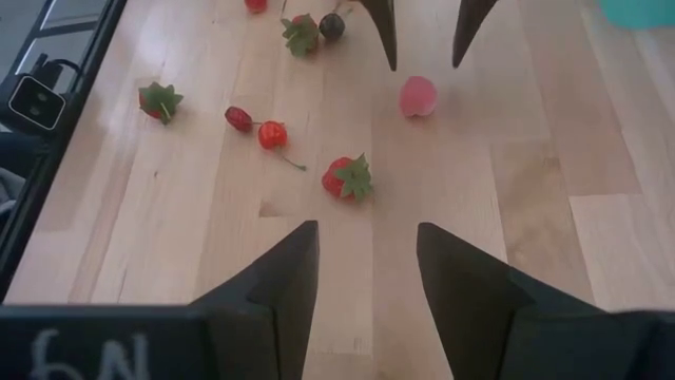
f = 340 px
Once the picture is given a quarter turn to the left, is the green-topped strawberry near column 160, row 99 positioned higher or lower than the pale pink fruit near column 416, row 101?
Lower.
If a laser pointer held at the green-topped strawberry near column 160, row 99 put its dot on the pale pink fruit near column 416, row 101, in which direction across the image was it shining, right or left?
Right.
